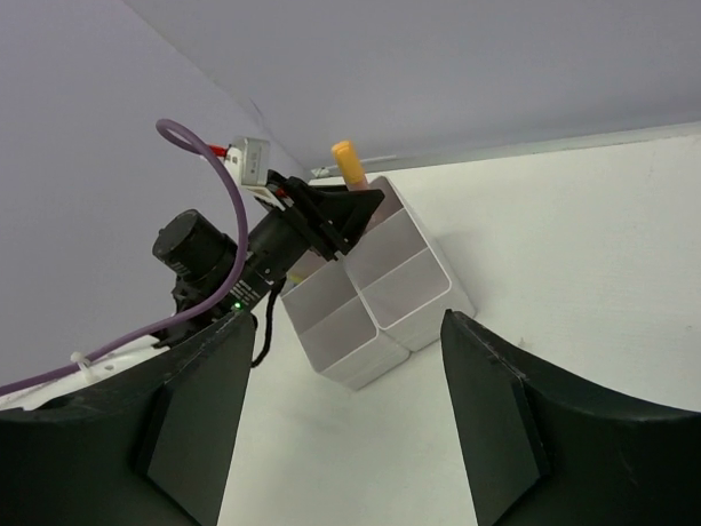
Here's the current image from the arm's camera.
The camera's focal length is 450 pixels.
Looking at this photo, what's the depth of the spot at [488, 175]? A rough figure will do. Reply in plain English.
Answer: Looking through the camera, the spot at [488, 175] is about 61 cm away.
I'm wondering how far the spot at [488, 175] is from the spot at [271, 70]. A rough figure will do. Reply in plain English.
Answer: The distance separating the spot at [271, 70] and the spot at [488, 175] is roughly 36 cm.
Could you estimate how much farther the spot at [555, 183] is from the camera than the spot at [84, 462]? A rough figure will do. Reply in plain English.
Answer: From the camera, the spot at [555, 183] is more distant than the spot at [84, 462] by 48 cm.
Estimate the distance between the camera and the spot at [329, 53]. A rough figure will do. Reply in plain English.
Answer: From where the picture was taken, the spot at [329, 53] is about 60 cm away.
Could you figure out which of the spot at [271, 70] and the spot at [619, 232] is farther away? Reply in plain English.
Answer: Of the spot at [271, 70] and the spot at [619, 232], the more distant from the viewpoint is the spot at [271, 70].
Distance of the spot at [535, 24] from the lens? A rough figure will do. Reply in plain English.
Answer: The spot at [535, 24] appears at a camera distance of 45 cm.
